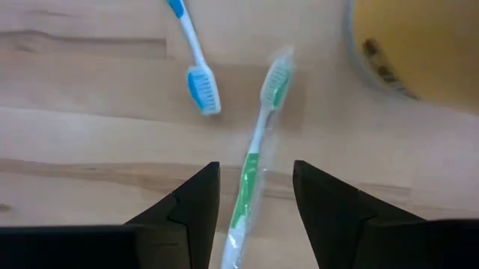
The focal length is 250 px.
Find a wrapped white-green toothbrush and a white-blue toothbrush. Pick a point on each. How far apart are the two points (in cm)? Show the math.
Wrapped white-green toothbrush: at (251, 172), depth ≈ 18.2 cm
White-blue toothbrush: at (196, 71), depth ≈ 15.6 cm
Difference across the image ≈ 7.8 cm
Depth difference = 18.2 − 15.6 = 2.6 cm
Distance = √(difference across the image² + depth difference²) = √(7.8² + 2.6²) = 8.2 cm
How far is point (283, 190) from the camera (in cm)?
18.5
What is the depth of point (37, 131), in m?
0.194
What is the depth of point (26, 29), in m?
0.174
